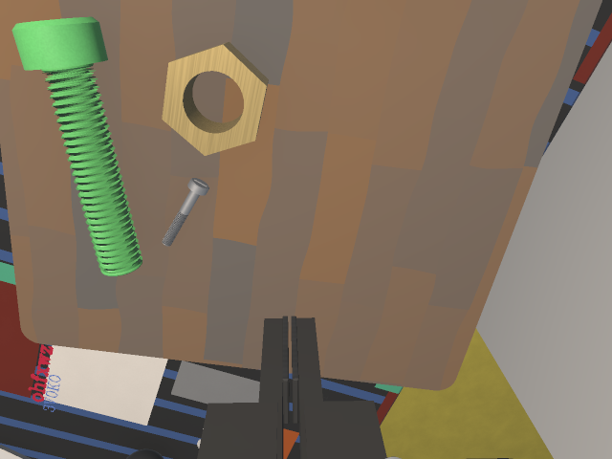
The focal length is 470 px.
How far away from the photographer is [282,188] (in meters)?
0.222

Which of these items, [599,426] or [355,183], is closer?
[355,183]

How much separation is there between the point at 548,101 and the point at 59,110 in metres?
0.206

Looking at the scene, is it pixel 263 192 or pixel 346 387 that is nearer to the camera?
pixel 263 192

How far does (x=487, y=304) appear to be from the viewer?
2.546ft

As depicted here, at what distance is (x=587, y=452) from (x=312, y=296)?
1.490ft

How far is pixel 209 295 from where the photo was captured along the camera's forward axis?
0.246m

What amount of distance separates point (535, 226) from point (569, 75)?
57.1 cm

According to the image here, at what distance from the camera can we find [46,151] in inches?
8.29

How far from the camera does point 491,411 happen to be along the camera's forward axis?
3.902 feet

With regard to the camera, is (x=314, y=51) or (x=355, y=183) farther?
(x=355, y=183)

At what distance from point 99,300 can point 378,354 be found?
15.5 cm

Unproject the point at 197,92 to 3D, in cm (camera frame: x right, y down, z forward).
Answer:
(-4.7, -6.0, 20.2)

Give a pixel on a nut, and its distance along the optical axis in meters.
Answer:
[190,116], 0.191 meters

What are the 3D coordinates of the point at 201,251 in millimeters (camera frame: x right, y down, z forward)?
(-53, 11, 235)

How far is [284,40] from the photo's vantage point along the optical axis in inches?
7.67

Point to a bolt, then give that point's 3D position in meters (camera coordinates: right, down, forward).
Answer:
(84, 131), at (-0.090, -0.040, 0.186)

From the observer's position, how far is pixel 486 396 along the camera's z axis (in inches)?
45.96

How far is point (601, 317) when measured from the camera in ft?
1.828
